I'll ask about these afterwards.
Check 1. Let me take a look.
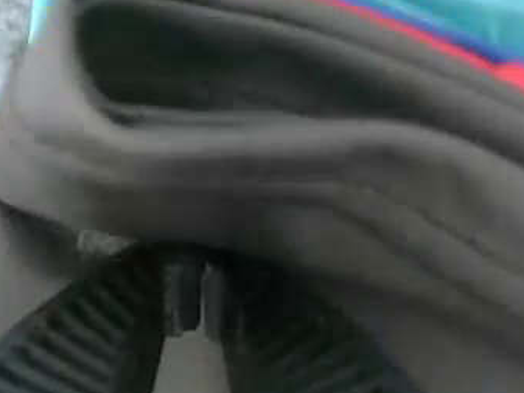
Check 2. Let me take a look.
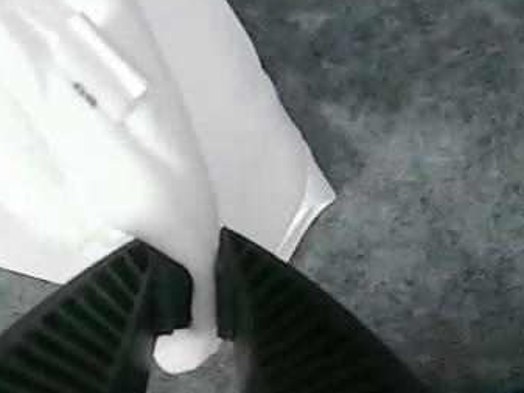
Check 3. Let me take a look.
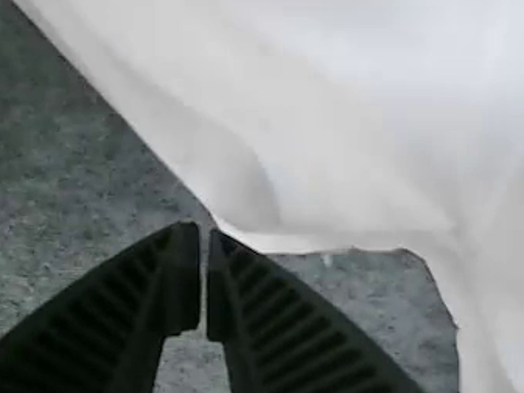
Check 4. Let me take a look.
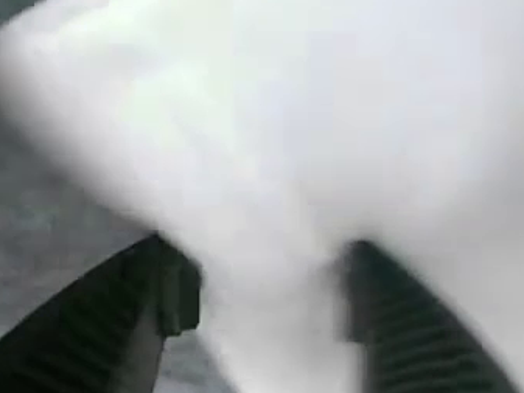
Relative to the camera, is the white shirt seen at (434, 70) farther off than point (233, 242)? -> Nope
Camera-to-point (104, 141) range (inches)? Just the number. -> 4.2
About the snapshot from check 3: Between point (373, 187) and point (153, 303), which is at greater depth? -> point (373, 187)
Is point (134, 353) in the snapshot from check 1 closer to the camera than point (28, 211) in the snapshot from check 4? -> Yep
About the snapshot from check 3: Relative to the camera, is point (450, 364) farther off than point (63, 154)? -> Yep
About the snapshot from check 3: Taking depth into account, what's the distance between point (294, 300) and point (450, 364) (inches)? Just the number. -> 3.8
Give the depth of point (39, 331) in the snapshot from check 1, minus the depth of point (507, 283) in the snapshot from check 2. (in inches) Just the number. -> -3.9
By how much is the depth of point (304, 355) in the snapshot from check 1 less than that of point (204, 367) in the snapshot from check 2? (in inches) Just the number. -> 5.2
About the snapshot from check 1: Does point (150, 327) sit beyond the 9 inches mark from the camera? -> Nope
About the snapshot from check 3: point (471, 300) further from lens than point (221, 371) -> Nope
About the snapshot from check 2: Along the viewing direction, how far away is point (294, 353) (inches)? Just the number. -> 4.0
